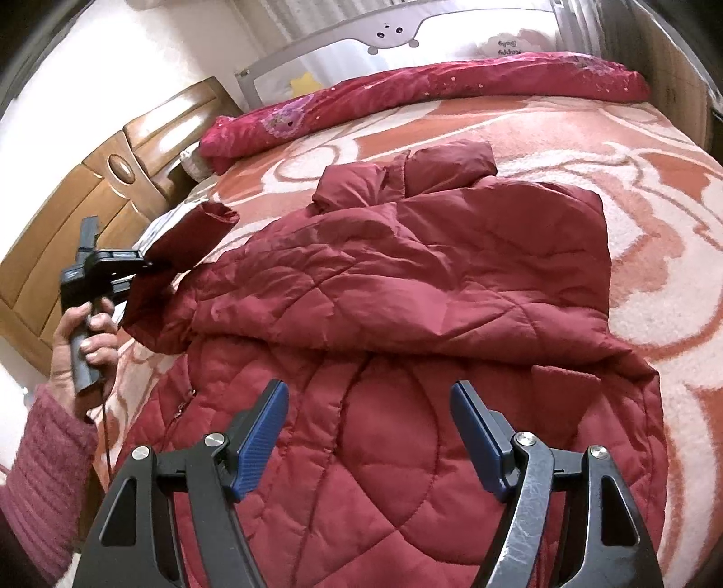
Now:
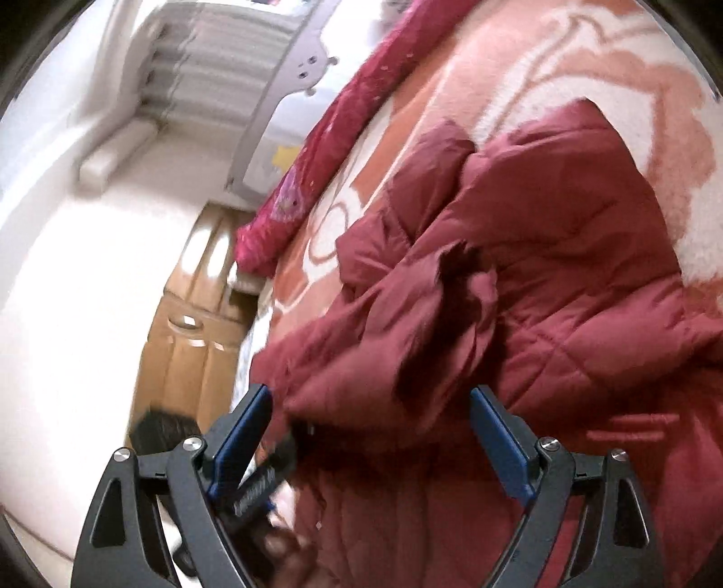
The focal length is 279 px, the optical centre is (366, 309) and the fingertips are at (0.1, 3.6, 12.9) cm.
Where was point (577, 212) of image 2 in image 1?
[556, 245]
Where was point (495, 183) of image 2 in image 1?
[510, 195]
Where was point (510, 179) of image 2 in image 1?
[523, 200]
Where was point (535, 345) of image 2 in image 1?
[499, 300]
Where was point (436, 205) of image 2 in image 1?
[446, 186]
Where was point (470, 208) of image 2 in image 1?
[481, 200]
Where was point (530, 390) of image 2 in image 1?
[489, 324]
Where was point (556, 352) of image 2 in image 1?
[516, 307]
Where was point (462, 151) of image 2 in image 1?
[487, 168]
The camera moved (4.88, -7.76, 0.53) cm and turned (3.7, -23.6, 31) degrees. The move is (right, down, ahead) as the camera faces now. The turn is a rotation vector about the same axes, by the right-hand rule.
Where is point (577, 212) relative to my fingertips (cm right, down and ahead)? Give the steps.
In image 1: (556, 245)
Lens distortion: too large to triangulate
Estimated depth ≈ 11.3 cm
Right of the camera ≈ 11.5 cm
Down from the camera ≈ -5.3 cm
From the fingertips = (right, down, depth) − fingertips = (11.5, -5.3, 11.3) − (0.1, 3.6, 12.9) = (11.4, -8.9, -1.6) cm
If I closed now, would that point be between the fingertips? no
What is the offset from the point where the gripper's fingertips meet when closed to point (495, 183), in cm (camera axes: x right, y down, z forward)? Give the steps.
In image 1: (510, 195)
Lens distortion: too large to triangulate
Estimated depth ≈ 14.9 cm
Right of the camera ≈ 8.1 cm
Down from the camera ≈ -7.9 cm
From the fingertips = (right, down, depth) − fingertips = (8.1, -7.9, 14.9) − (0.1, 3.6, 12.9) = (8.0, -11.5, 2.0) cm
If I closed now, would that point be between the fingertips? no
